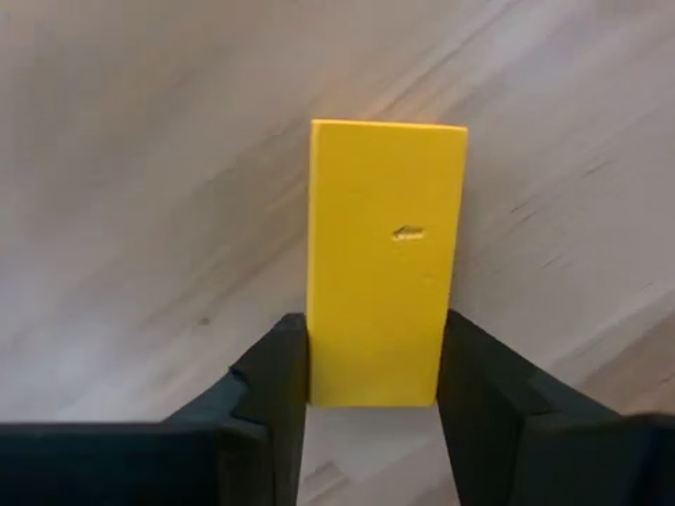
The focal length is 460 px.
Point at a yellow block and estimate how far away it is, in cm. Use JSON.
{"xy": [386, 260], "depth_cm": 8.9}
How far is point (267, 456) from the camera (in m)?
0.067
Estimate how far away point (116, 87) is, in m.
0.092
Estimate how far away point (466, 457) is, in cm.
8.0
